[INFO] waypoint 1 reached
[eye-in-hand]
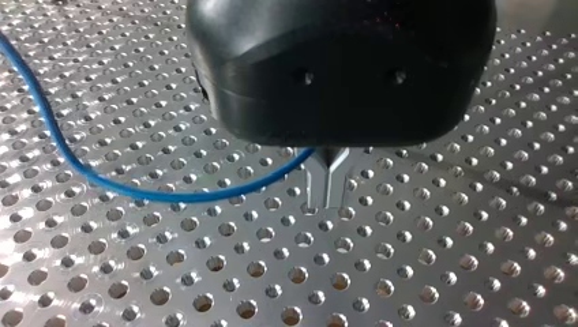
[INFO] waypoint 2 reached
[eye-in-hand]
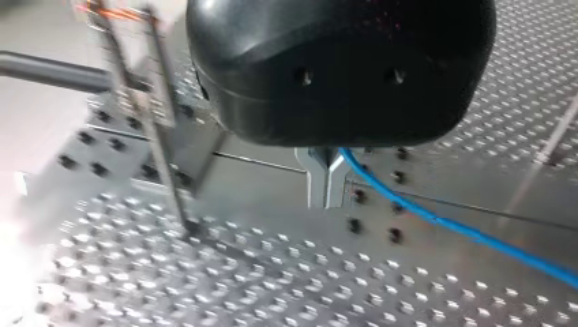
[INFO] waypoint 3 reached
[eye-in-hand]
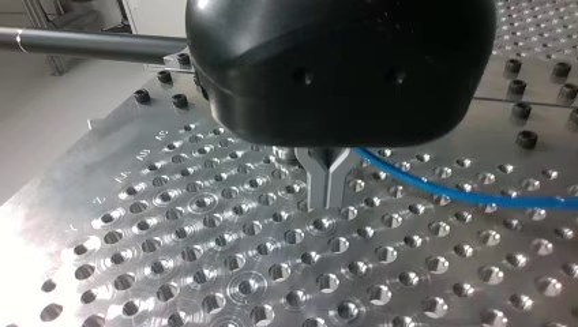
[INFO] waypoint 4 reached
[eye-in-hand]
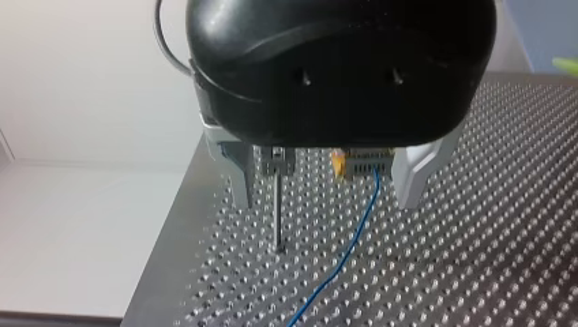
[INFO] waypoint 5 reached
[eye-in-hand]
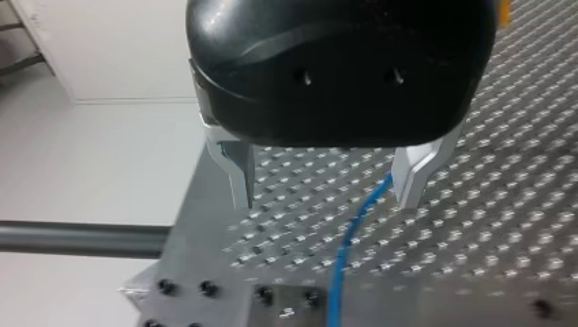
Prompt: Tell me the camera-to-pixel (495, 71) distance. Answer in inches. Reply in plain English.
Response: The depth is 17.1 inches.

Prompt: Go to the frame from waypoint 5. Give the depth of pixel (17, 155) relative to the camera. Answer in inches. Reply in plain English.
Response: About 60.5 inches.

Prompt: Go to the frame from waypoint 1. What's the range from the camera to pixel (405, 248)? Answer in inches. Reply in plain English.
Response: 8.1 inches from the camera.

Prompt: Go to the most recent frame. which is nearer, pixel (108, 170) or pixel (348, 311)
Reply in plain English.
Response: The nearer one is pixel (348, 311).

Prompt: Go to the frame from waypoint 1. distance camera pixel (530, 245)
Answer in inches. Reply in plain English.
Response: The depth is 8.2 inches.

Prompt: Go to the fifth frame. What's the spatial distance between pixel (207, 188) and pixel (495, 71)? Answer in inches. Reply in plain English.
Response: Close to 12.5 inches.

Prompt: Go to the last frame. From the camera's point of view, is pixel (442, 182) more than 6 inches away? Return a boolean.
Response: True

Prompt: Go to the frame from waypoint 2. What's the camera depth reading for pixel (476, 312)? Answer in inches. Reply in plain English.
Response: Approximately 10.7 inches.

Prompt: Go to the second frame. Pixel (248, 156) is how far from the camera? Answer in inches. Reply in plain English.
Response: Around 14.2 inches.

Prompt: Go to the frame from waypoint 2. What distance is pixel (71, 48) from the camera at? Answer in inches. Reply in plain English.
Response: I'd say 66.6 inches.

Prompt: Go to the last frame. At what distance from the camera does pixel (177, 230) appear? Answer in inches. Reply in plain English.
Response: Close to 12.9 inches.

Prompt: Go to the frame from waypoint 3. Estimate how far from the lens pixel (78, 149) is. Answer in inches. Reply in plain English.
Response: It's about 9.8 inches away.

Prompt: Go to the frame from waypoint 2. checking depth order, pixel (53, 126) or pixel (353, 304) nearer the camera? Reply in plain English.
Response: Pixel (353, 304).

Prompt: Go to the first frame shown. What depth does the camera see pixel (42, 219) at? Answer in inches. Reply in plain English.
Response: The camera is 8.5 inches from pixel (42, 219).

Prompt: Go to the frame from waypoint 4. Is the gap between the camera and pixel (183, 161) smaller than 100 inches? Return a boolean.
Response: True

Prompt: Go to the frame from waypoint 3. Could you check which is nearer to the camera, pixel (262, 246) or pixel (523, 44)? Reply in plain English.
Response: The closer one is pixel (262, 246).

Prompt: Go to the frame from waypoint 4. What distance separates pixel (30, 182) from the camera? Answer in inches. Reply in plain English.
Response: I'd say 63.0 inches.

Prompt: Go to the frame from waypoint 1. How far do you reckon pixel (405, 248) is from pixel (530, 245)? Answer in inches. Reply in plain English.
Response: That's roughly 2.5 inches.

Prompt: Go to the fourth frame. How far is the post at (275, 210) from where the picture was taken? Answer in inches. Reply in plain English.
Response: 16.5 inches from the camera.

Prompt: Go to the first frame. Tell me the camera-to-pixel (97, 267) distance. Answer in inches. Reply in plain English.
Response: It's roughly 7.8 inches from the lens.

